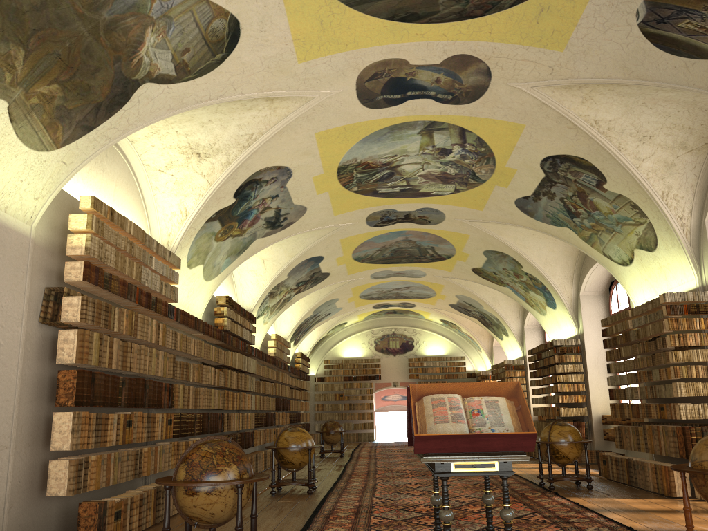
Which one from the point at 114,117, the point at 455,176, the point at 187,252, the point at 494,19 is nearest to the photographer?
the point at 114,117

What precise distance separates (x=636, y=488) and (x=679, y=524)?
4238 millimetres

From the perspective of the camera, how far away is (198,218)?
505 inches

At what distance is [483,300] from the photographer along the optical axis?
27.3 metres

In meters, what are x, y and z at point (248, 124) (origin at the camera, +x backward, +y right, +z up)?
(-11.42, -1.96, 2.85)

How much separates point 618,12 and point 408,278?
1916 cm

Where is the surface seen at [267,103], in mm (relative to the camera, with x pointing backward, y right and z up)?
(-10909, -1532, 3103)

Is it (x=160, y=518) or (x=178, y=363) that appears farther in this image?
(x=178, y=363)

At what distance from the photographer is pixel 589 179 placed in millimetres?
13235

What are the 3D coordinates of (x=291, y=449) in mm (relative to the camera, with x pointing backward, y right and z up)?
(-13108, -1338, -3678)

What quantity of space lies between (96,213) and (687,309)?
1073 cm

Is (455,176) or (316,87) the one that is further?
(455,176)

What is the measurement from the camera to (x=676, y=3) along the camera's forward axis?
26.4 ft

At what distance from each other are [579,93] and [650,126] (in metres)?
1.61

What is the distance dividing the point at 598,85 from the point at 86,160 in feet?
27.1

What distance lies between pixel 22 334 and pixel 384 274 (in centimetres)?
1950

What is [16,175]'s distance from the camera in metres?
7.57

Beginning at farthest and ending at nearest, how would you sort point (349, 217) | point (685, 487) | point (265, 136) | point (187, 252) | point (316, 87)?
point (349, 217) > point (187, 252) > point (265, 136) > point (316, 87) > point (685, 487)

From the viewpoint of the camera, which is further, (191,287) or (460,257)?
(460,257)

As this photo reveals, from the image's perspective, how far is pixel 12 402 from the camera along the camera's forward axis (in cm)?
760

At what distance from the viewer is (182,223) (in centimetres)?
1263

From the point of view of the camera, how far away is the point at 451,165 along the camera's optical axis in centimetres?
1478

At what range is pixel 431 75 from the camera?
35.7 ft
